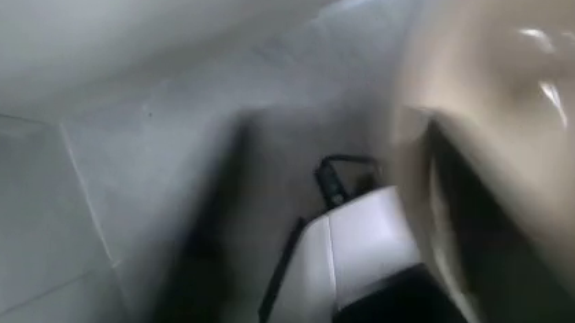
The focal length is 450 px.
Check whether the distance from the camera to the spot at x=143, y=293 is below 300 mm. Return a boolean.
false
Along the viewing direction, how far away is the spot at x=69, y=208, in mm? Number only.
659
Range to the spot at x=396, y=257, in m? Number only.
0.476
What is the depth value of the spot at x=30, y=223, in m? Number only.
0.561
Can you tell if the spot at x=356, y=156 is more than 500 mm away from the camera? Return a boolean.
true
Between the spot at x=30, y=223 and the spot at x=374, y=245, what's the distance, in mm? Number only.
414
